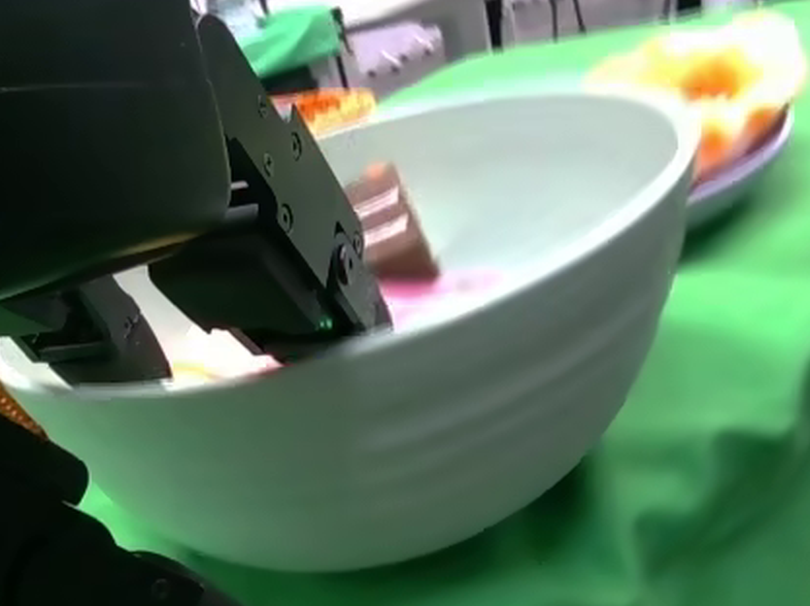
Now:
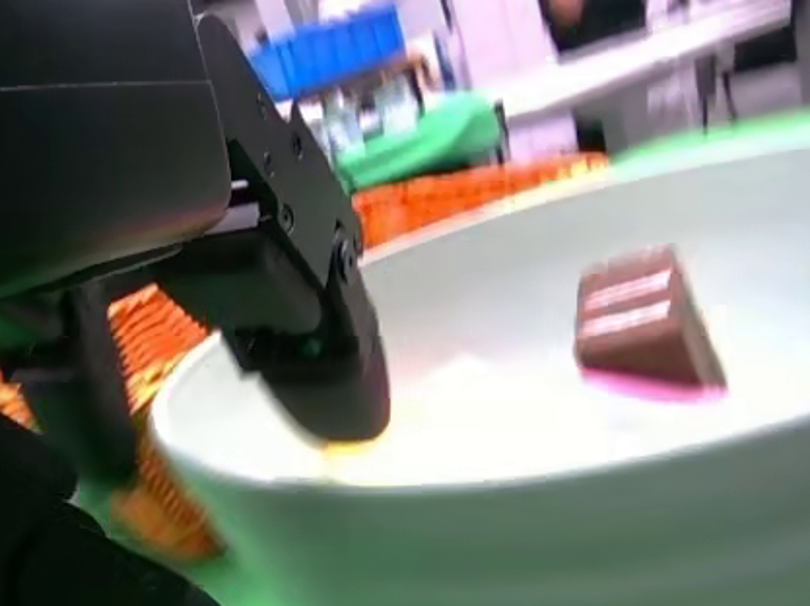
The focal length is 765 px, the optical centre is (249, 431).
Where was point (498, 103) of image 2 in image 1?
[336, 11]
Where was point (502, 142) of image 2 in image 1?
[341, 49]
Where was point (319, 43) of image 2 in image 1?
out of view
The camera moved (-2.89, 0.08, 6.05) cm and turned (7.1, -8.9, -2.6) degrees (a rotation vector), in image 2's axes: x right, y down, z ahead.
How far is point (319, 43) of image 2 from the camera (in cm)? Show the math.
Match in image 1: out of view, so can't triangulate
Depth by eye ≈ 107.0 cm
